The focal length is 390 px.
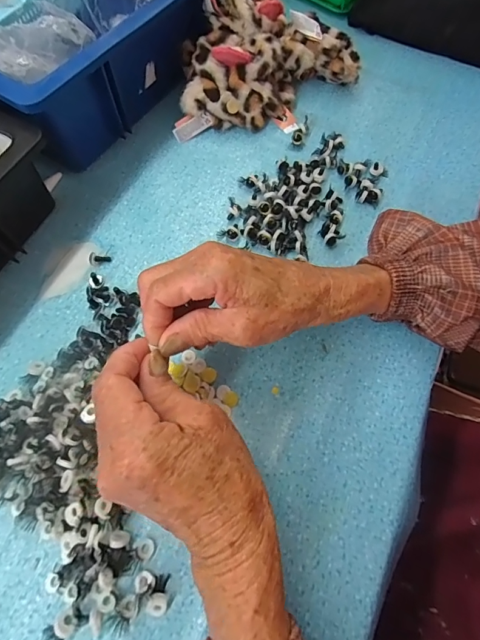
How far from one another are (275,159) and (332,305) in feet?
0.696

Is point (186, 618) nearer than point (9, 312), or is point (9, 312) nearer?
point (186, 618)

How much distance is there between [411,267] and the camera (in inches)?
11.03

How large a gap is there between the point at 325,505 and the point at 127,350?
171 millimetres

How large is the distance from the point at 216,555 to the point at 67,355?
0.185 meters

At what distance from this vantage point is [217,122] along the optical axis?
1.323ft

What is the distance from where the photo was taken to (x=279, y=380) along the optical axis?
32.4 cm

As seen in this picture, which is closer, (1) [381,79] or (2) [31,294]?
(2) [31,294]

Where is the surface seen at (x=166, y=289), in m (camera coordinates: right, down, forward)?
(-0.043, -0.022, 0.242)

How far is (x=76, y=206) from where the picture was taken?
0.384 m

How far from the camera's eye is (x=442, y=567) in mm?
443

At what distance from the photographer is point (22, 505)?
0.989ft

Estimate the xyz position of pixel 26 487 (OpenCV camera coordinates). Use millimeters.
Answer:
(-141, 105, 302)

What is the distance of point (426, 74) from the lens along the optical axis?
43.8 centimetres

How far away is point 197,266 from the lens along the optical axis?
23.5cm

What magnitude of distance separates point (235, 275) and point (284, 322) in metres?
0.044

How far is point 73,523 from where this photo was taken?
28.9 cm

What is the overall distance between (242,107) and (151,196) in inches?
5.47

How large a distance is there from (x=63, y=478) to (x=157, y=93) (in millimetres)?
379

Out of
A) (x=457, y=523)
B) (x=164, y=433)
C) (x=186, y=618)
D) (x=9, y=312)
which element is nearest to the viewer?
(x=164, y=433)

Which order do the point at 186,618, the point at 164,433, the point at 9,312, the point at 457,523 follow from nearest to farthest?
the point at 164,433 → the point at 186,618 → the point at 9,312 → the point at 457,523

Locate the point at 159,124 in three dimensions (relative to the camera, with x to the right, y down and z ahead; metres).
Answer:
(-0.092, -0.229, 0.423)
